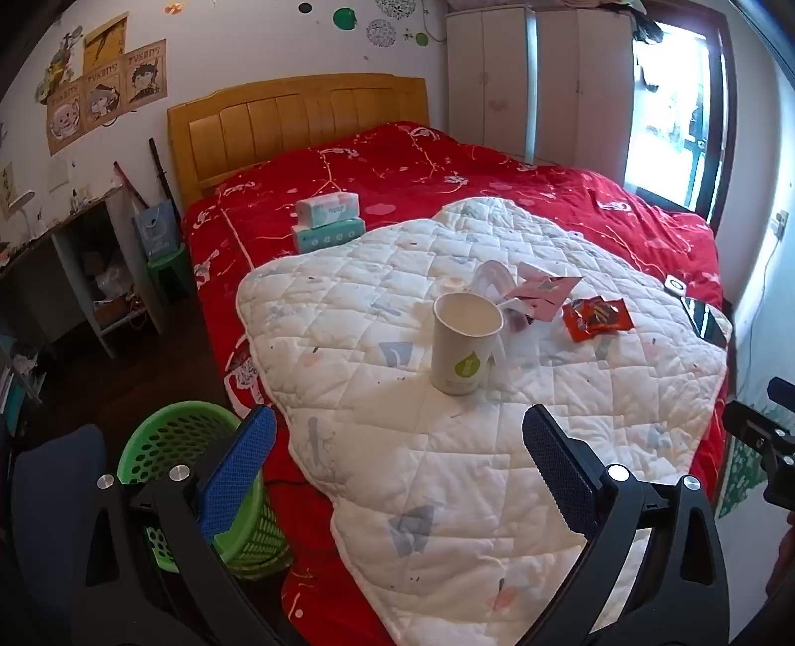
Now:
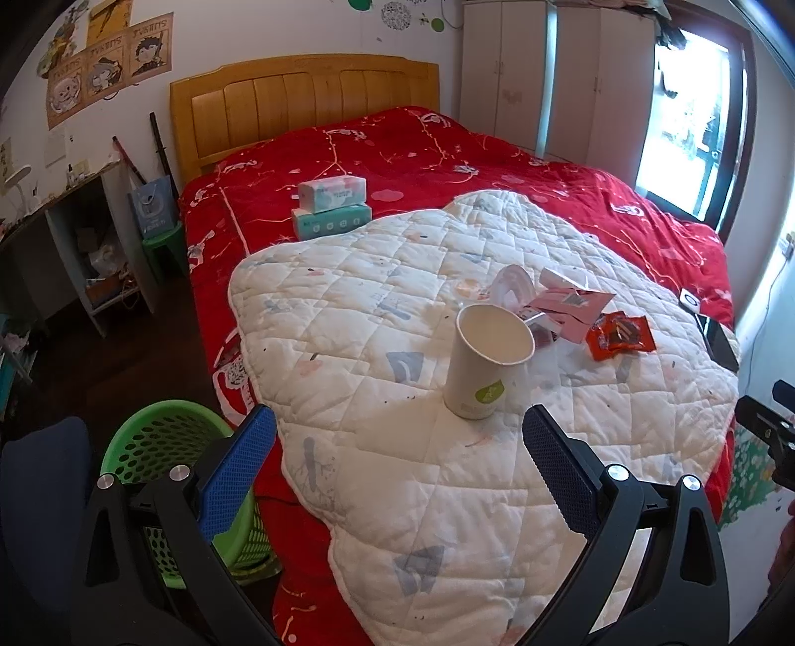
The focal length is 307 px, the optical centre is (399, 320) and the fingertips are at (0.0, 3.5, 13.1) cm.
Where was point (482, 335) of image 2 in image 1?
[458, 318]
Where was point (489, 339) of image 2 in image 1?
[464, 321]
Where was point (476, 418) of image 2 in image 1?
[460, 393]
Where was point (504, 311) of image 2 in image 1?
[478, 297]
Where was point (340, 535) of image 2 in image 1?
[341, 504]
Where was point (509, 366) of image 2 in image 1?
[479, 339]
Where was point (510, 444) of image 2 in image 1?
[492, 415]
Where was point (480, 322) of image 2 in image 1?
[457, 307]
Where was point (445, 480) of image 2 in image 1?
[433, 447]
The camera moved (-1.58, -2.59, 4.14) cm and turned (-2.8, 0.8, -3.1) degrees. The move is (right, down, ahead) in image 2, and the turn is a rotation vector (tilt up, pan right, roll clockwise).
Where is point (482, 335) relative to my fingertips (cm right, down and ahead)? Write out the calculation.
Match in image 1: (458, 318)
Lens distortion: small
With the camera's turn undone = (458, 318) rotated by (2.8, -0.8, 3.1) degrees = (454, 306)
Shift in y = 306 − 335 = -29 px
Pixels from centre = 306 − 320 = -14 px
Depth = (focal length × move down − pixels from centre × move ahead) / shift = (307 × (-2.59) − (-14) × 4.14) / (-29) = (-795.13 − (-57.96)) / (-29) = -737.17 / (-29) = 25.4 cm
Right of the camera = (x − centre x) × depth / focal length = (482 − 399) × 25.4 / 307 = 6.9 cm
Down from the camera = (y − centre y) × depth / focal length = (335 − 320) × 25.4 / 307 = 1.2 cm
Offset = (right, down, depth) − fingertips = (6.9, 1.2, 25.4) − (0.0, 3.5, 13.1) = (6.9, -2.3, 12.3) cm
Between the fingers? no
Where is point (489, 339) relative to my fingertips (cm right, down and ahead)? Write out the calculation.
Match in image 1: (464, 321)
Lens distortion: small
With the camera's turn undone = (464, 321) rotated by (2.8, -0.8, 3.1) degrees = (460, 309)
Shift in y = 309 − 339 = -30 px
Pixels from centre = 309 − 320 = -11 px
Depth = (focal length × move down − pixels from centre × move ahead) / shift = (307 × (-2.59) − (-11) × 4.14) / (-30) = (-795.13 − (-45.54)) / (-30) = -749.59 / (-30) = 25.0 cm
Right of the camera ≈ 7.5 cm
Down from the camera ≈ 1.5 cm
Offset = (right, down, depth) − fingertips = (7.5, 1.5, 25.0) − (0.0, 3.5, 13.1) = (7.5, -2.0, 11.9) cm
Between the fingers? no
